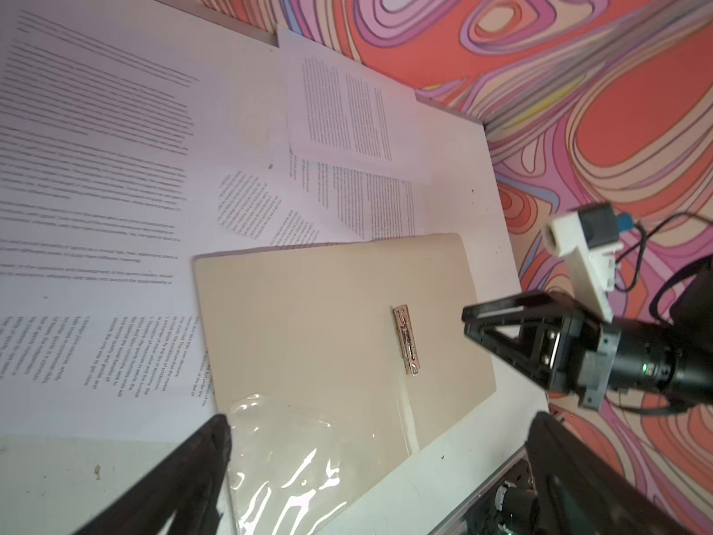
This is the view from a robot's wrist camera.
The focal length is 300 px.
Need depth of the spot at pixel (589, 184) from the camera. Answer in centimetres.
The camera is 63.9cm from the spot at pixel (589, 184).
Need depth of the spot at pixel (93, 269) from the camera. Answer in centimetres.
The camera is 29.3cm from the spot at pixel (93, 269).
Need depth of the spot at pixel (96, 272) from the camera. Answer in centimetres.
The camera is 29.4cm from the spot at pixel (96, 272).
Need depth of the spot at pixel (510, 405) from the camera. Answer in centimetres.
The camera is 60.2cm from the spot at pixel (510, 405).
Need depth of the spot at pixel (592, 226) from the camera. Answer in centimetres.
The camera is 23.5cm from the spot at pixel (592, 226).
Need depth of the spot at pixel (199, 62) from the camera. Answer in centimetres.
The camera is 38.9cm from the spot at pixel (199, 62).
